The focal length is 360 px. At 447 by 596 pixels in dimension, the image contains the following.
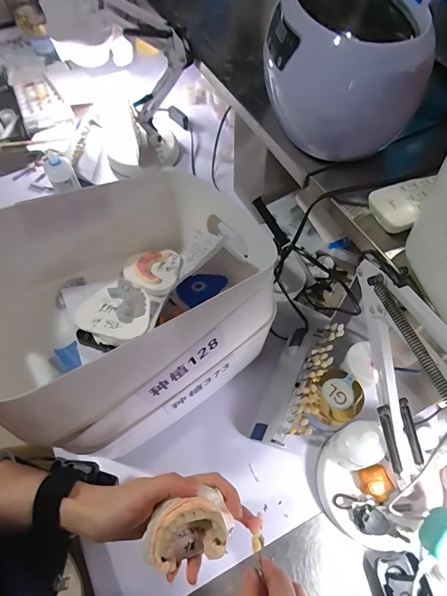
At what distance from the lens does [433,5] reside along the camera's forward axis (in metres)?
0.338

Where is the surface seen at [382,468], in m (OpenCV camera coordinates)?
(0.184, 0.199, 0.404)

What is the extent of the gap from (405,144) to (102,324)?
38.5 cm

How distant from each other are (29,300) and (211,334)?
0.769 feet

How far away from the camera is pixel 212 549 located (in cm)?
29.2

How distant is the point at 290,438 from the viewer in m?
0.470

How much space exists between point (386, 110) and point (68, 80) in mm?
954

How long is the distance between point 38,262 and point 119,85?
79.4 centimetres

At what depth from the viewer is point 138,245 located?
488 mm

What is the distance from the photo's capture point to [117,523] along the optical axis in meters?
0.271

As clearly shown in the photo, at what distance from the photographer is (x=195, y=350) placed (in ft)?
1.156

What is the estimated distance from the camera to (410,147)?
41.7cm

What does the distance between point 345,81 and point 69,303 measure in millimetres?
370

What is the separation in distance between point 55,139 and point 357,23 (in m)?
0.697

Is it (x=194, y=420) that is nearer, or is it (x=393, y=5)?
(x=393, y=5)

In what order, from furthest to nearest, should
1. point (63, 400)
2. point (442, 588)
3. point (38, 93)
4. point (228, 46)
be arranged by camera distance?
point (38, 93) > point (228, 46) > point (442, 588) > point (63, 400)

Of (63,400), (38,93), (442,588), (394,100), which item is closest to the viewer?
(63,400)

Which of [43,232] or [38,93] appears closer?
[43,232]

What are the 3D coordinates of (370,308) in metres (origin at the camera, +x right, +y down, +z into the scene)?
(0.138, 0.012, 0.341)

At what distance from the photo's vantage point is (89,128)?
79.7cm

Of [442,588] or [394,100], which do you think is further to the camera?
[442,588]

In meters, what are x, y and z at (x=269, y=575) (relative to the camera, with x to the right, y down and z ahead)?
(0.037, 0.223, 0.272)

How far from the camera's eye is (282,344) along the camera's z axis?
54.2 cm
